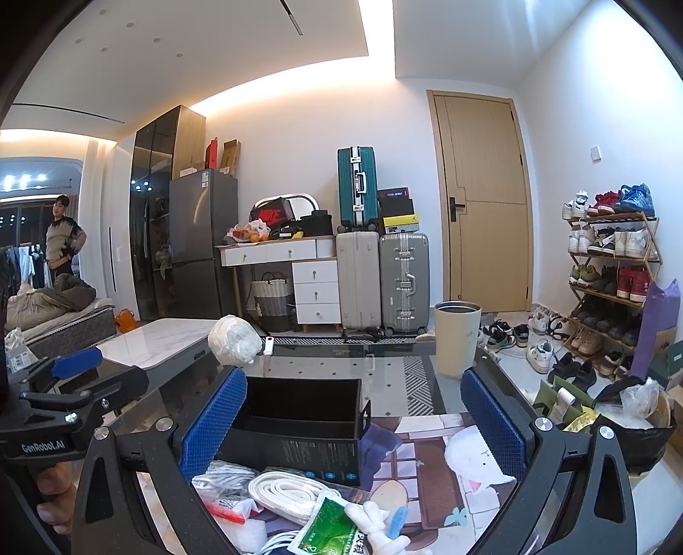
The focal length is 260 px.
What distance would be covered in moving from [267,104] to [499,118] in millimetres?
2314

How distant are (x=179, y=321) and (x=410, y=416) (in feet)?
4.389

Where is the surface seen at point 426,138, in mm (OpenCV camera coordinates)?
(645, -1402, 1970)

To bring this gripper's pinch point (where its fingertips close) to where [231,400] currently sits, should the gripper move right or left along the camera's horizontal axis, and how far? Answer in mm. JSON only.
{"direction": "left", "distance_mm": 50}

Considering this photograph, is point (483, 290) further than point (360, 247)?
Yes

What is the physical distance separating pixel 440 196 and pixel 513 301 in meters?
1.203

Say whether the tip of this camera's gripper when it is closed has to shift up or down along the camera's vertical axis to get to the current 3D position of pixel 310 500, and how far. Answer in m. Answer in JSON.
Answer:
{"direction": "down", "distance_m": 0.154}

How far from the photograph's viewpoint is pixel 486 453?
240 millimetres

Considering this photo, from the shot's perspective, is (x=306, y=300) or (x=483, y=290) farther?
(x=483, y=290)

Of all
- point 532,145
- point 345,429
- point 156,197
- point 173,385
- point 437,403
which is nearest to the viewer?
point 345,429

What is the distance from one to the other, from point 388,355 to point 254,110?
2.780 meters

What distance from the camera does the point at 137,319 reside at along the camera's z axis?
224.8 cm

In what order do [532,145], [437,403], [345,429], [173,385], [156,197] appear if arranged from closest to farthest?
[345,429] < [437,403] < [173,385] < [532,145] < [156,197]

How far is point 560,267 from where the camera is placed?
5.526 feet

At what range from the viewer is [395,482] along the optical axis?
222mm

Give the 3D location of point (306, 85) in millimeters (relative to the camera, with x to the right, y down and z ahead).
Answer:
(-479, -2107, 1960)

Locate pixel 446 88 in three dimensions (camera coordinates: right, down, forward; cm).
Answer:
(88.5, -199.4, 181.6)

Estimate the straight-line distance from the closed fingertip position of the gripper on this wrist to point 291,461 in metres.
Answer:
0.169

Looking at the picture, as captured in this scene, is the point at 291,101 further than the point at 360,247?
Yes

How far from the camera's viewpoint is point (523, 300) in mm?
2166

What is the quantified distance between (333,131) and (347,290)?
1.484 meters

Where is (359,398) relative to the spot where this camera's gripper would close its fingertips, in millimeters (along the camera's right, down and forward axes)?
(4, 76, 144)

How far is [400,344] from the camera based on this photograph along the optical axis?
0.614m

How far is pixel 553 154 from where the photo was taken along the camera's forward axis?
1478 mm

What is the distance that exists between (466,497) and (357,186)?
5.990 ft

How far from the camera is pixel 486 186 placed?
199.2cm

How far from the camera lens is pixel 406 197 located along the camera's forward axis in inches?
71.24
